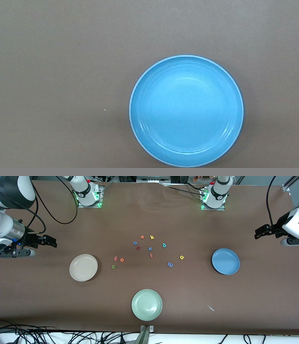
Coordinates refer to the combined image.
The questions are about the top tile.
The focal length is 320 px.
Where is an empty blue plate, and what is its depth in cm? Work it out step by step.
Position in the image: (185, 112)
Edge pixels: (146, 71), (227, 152)
Apparent size = sqrt((227 - 146)^2 + (152 - 71)^2) = 115 px
Physical size ≈ 19.8 cm
Distance from the camera = focal length * physical size / apparent size = 320 * 19.8 / 115 = 55.1 cm
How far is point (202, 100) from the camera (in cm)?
56.4
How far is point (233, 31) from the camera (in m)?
0.547
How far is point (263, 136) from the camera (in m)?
0.578
